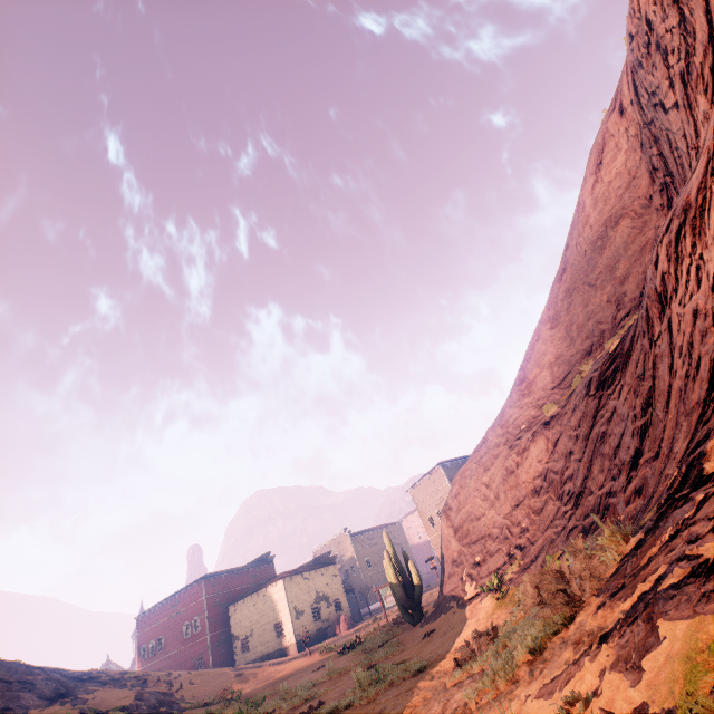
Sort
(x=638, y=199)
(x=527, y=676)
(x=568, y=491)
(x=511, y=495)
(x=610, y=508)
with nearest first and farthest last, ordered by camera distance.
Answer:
(x=527, y=676)
(x=610, y=508)
(x=568, y=491)
(x=638, y=199)
(x=511, y=495)

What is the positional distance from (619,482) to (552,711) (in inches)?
217

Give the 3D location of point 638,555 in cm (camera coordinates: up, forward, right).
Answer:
(-196, 353, 279)

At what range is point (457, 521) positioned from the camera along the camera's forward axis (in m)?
17.2

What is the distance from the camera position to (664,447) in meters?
5.27

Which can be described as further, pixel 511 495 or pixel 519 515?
pixel 511 495

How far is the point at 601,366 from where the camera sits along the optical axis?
9656mm

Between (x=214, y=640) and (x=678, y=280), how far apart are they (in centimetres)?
5546

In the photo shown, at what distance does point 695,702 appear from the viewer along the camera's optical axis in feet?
5.51

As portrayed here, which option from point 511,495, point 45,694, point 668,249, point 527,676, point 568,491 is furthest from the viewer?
point 45,694

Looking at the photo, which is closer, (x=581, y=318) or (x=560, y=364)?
(x=581, y=318)

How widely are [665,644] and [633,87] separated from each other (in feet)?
45.8

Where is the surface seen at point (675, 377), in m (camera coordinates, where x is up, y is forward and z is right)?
(-0.30, 5.19, 4.63)

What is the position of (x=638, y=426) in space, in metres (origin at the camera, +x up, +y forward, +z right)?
(-1.28, 6.54, 5.16)

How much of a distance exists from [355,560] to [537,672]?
209 ft

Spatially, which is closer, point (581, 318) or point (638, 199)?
point (638, 199)

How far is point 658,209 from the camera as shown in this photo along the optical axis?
1034cm

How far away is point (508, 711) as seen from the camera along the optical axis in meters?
3.25

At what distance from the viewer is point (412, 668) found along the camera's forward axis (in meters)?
8.98

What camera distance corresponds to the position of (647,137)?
33.1ft

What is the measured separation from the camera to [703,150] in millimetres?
4855

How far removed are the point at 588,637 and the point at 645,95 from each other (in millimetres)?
12302

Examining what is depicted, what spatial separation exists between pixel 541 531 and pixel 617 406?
497 centimetres
